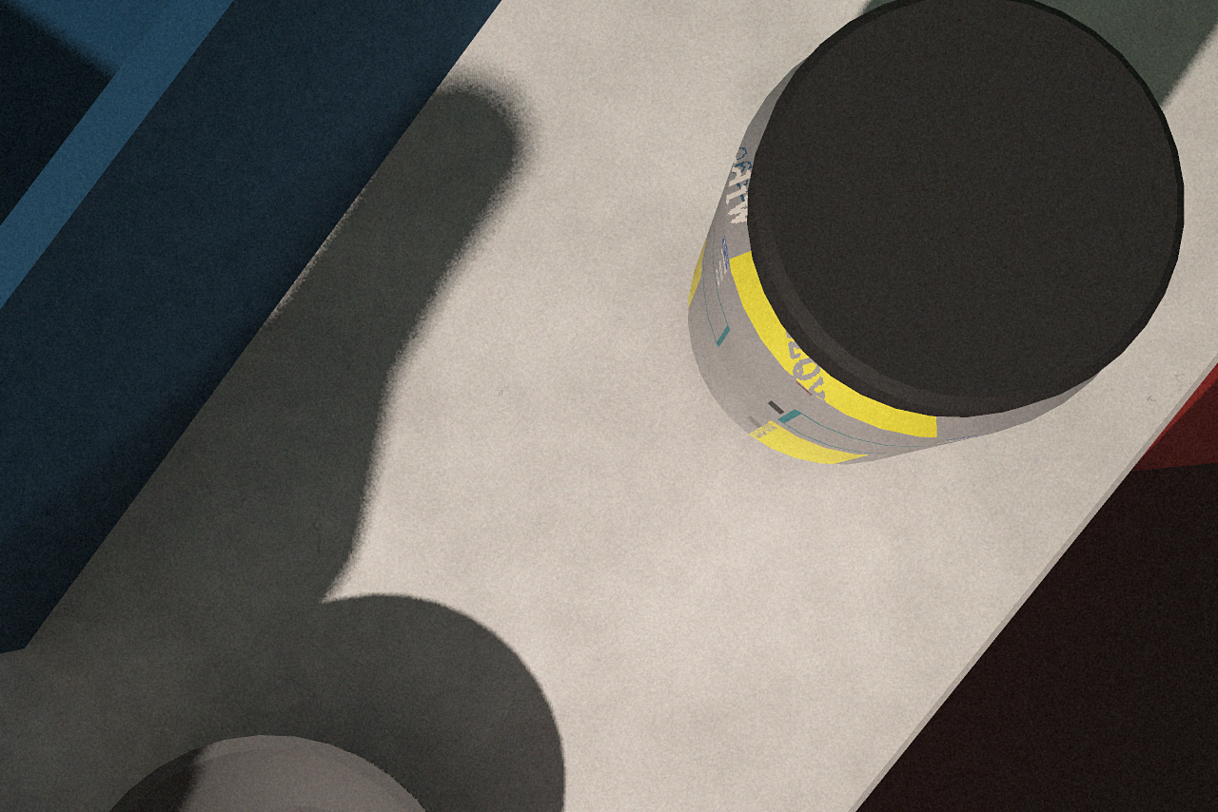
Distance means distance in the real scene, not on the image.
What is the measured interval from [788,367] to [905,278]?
27mm

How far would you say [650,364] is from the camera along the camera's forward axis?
333 millimetres

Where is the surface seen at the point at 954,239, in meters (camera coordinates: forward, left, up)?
(0.207, -0.053, 0.026)

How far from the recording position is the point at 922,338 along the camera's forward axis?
0.206 m

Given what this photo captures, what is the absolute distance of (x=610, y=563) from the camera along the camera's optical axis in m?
0.329

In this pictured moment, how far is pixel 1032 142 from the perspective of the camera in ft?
0.684

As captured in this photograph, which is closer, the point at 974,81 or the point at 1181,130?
the point at 974,81

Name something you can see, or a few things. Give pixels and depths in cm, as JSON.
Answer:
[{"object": "jar", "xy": [934, 231], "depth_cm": 20.7}]

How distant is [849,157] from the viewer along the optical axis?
20.8 centimetres

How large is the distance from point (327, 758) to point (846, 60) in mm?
181

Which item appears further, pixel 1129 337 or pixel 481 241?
pixel 481 241

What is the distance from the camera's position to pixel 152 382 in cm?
29.1

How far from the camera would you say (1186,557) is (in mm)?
955

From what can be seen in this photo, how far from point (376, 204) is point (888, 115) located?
0.163 meters

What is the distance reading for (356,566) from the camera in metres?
0.328

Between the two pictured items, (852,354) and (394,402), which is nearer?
(852,354)

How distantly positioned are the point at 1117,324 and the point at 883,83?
0.170 feet

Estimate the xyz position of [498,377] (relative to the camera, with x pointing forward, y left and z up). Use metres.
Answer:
(0.332, 0.027, 0.007)
